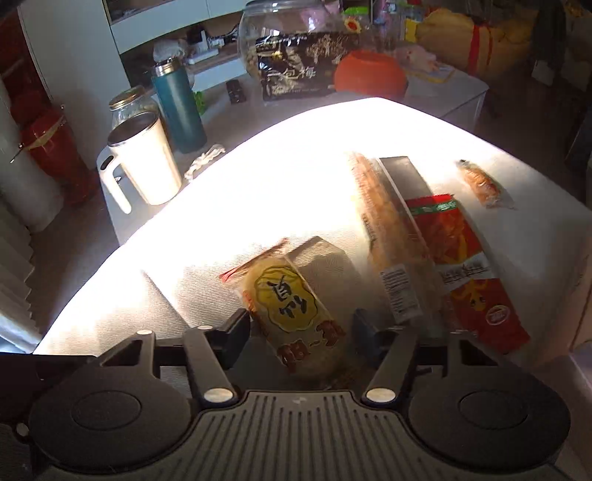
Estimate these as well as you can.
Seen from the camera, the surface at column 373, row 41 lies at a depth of 47.4cm.
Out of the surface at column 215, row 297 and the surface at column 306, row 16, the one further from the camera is the surface at column 306, row 16.
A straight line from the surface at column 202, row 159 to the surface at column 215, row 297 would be 35.1cm long.
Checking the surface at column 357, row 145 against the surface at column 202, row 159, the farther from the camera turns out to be the surface at column 202, row 159.
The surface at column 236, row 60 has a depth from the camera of 143.0cm.
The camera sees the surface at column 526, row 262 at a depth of 16.4cm.
